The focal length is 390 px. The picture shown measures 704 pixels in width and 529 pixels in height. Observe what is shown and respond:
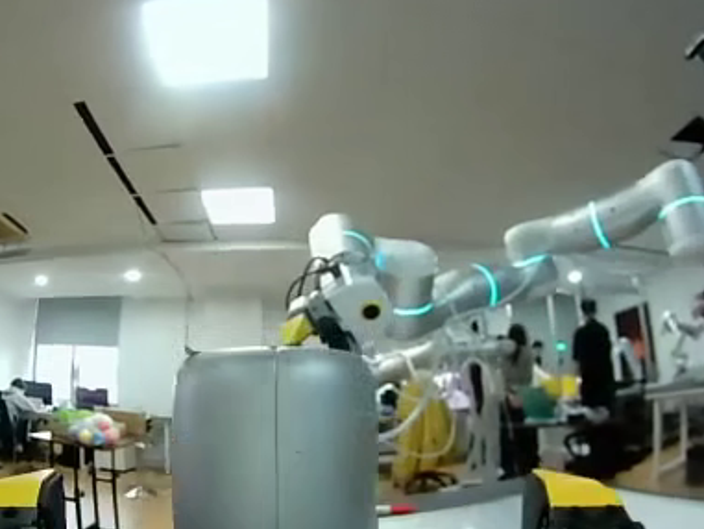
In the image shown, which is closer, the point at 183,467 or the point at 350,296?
the point at 183,467

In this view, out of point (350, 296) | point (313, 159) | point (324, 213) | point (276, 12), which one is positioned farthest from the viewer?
point (324, 213)

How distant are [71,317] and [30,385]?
1.122m

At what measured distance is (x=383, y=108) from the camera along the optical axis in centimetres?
235.0

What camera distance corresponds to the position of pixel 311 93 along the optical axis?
217.8 centimetres

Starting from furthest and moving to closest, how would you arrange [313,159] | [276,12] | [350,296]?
[313,159], [276,12], [350,296]

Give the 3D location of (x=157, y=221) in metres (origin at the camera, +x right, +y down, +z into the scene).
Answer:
(-1.776, -0.441, 3.302)

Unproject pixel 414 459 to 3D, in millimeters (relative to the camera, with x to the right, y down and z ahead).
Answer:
(651, 1841, 3395)

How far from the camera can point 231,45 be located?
1.659 meters

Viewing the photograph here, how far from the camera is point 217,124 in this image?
230.4 cm

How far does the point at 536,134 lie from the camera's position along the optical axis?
2578mm

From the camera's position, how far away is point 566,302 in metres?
4.576

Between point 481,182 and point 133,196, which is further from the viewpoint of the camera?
point 481,182

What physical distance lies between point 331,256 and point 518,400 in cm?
231.5

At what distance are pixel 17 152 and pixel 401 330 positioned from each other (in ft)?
9.528

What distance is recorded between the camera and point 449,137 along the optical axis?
8.723 ft

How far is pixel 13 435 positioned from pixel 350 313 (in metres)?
4.847

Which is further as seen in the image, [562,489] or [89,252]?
[89,252]

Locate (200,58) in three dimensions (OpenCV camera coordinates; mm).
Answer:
(-719, -1071, 1681)

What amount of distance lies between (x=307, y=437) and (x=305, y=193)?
10.643ft

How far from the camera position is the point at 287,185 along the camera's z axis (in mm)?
3093

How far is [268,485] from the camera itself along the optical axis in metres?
0.062

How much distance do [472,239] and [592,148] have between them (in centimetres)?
180.7
